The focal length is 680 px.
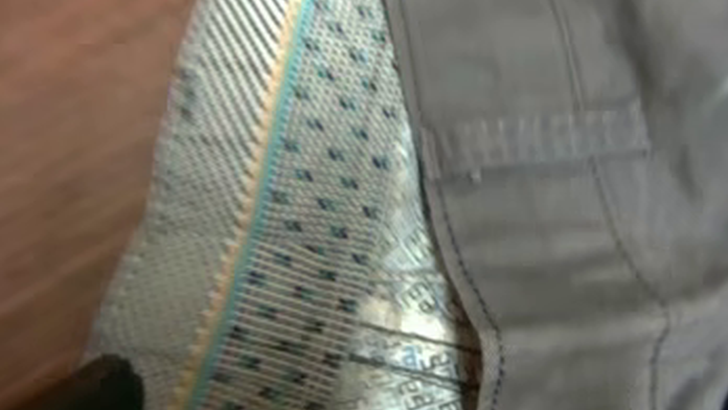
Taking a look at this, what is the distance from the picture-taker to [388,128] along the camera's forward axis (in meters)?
0.151

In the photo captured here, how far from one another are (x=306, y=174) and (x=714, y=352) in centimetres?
10.0

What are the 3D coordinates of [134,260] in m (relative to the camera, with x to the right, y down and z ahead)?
(-0.046, 0.011, 0.144)

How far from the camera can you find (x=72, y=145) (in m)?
0.147

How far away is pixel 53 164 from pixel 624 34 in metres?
0.132

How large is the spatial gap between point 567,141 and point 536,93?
1.3 cm

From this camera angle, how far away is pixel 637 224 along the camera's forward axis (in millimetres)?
152

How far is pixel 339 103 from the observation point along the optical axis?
151mm

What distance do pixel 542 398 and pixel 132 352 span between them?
0.084m

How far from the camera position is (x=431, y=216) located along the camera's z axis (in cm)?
14.9

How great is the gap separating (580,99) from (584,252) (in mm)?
36

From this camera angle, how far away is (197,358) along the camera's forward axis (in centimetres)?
14.2

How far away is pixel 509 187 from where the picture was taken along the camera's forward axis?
151 millimetres

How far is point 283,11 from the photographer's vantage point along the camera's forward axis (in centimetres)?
15.3

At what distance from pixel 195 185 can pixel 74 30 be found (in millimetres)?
43

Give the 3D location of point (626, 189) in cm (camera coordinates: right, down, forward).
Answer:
(6.1, -0.4, 15.3)

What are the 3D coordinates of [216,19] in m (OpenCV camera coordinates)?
(-0.032, -0.041, 0.152)

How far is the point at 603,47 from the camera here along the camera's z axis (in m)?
0.157
